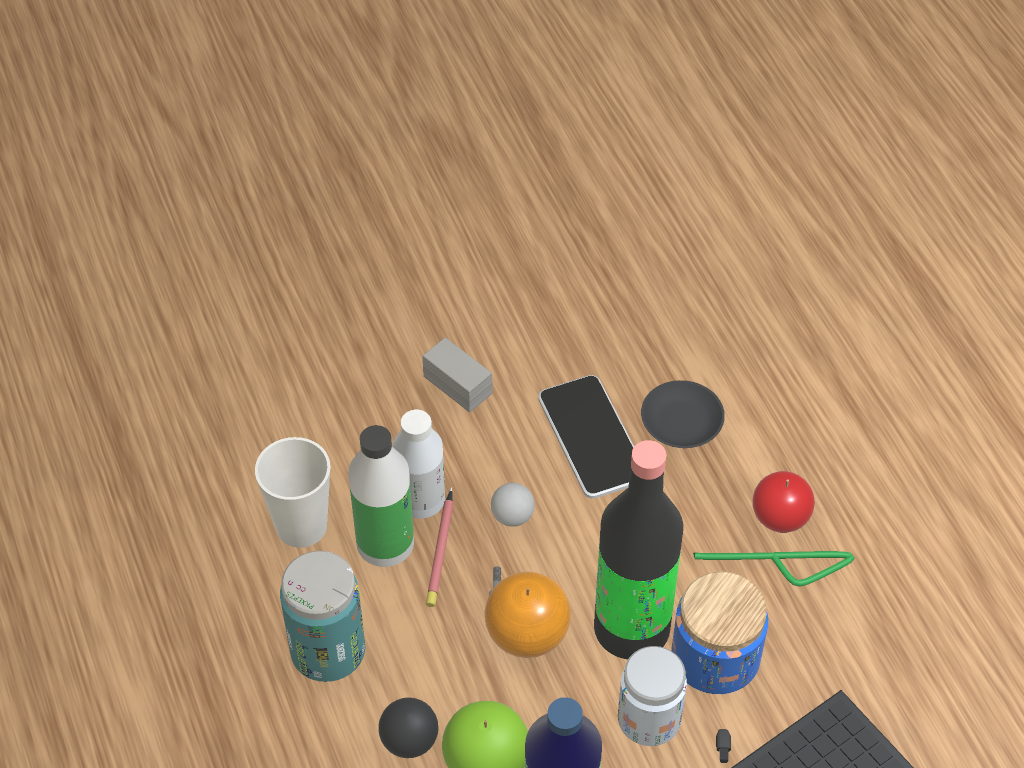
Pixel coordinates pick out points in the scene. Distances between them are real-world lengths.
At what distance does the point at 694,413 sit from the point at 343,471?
37.8 cm

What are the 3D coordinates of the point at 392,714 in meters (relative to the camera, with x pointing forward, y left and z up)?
(1.870, 0.112, -0.309)

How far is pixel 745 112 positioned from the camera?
7.896 ft

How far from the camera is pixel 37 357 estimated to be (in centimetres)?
218.6

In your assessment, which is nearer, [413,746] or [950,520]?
[413,746]

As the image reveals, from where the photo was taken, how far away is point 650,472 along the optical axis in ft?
5.713

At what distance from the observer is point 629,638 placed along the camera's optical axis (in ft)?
6.336

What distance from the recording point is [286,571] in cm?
186.8

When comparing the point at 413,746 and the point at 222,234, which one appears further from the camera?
the point at 222,234

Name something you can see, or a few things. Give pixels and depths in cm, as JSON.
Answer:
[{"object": "bottle", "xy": [638, 559], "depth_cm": 181.5}, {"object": "phone", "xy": [589, 434], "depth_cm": 211.5}]

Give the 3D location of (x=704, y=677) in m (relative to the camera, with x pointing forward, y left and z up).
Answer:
(1.915, -0.184, -0.281)

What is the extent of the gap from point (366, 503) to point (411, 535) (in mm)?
97

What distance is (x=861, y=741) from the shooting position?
1.894m

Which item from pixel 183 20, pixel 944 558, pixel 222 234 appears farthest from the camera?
pixel 183 20

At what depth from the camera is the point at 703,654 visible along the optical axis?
1.882 meters

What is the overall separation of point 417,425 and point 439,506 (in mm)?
131

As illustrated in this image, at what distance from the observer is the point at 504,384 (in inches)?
85.22

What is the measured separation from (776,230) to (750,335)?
0.158 metres
